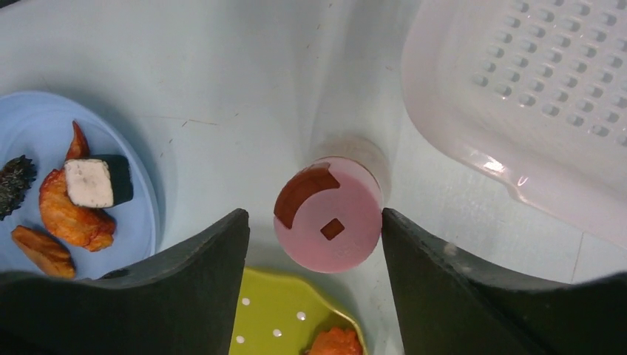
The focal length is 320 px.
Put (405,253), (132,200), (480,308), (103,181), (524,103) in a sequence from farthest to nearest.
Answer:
(132,200)
(103,181)
(524,103)
(405,253)
(480,308)

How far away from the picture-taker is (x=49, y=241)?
28.8cm

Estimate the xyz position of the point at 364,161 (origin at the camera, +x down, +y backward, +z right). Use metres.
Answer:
(-0.013, -0.234, 0.036)

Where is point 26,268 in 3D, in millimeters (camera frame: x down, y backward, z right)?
(85, -299, -275)

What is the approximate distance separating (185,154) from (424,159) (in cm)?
18.7

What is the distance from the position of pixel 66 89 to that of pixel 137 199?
11.2 centimetres

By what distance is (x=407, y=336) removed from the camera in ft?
0.356

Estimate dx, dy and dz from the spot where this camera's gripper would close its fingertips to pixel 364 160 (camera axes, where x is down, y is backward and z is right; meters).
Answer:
(-0.030, -0.084, 0.036)

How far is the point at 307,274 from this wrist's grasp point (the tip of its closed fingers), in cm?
12.4

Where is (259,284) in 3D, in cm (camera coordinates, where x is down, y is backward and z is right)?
(8.5, -25.7, -4.6)

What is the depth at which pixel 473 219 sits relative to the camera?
0.743 feet

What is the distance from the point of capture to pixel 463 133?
121mm

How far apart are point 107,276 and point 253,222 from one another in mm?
185

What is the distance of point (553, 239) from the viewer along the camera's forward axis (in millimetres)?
219

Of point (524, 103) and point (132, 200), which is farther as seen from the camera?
point (132, 200)

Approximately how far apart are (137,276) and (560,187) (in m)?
0.141

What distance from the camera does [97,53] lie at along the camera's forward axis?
0.845ft

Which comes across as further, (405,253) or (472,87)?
(472,87)

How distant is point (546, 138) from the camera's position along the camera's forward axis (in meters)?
0.208

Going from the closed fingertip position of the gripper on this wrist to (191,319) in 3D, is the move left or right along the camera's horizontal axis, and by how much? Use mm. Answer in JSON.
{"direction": "left", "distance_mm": 31}

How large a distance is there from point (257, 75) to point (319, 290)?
0.167 meters

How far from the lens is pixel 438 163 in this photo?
0.736 ft

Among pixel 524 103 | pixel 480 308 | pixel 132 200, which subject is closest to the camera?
pixel 480 308

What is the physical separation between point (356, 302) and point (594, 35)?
0.787 ft

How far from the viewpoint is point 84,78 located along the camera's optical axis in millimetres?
264

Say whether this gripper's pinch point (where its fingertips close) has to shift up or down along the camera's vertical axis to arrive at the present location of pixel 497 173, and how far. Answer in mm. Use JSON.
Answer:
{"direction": "up", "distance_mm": 19}

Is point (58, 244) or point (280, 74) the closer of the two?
point (280, 74)
